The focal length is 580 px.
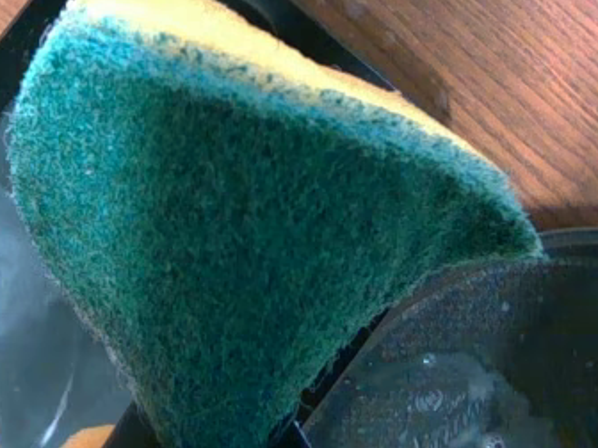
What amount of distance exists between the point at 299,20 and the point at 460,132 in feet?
0.345

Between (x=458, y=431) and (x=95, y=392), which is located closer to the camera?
(x=95, y=392)

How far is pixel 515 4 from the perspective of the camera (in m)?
0.300

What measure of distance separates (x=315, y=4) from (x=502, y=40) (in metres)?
0.096

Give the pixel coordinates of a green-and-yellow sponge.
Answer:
(237, 200)

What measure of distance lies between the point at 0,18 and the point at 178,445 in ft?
0.766

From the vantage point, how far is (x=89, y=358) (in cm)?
25.3

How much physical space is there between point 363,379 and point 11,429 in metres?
0.165

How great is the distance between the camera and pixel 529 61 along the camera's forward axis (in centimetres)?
30.4

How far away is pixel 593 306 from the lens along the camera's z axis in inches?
12.54

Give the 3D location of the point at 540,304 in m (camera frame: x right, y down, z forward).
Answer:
(0.117, 0.040, 0.310)

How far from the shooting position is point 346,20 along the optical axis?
277 mm

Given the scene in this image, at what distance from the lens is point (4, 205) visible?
0.779 ft

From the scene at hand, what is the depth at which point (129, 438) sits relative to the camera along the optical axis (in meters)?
0.069

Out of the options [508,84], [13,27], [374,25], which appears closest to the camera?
[13,27]

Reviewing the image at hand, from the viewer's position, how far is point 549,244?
0.302 metres

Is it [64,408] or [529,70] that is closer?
[64,408]

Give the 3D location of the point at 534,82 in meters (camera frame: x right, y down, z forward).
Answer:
(0.115, -0.071, 0.306)
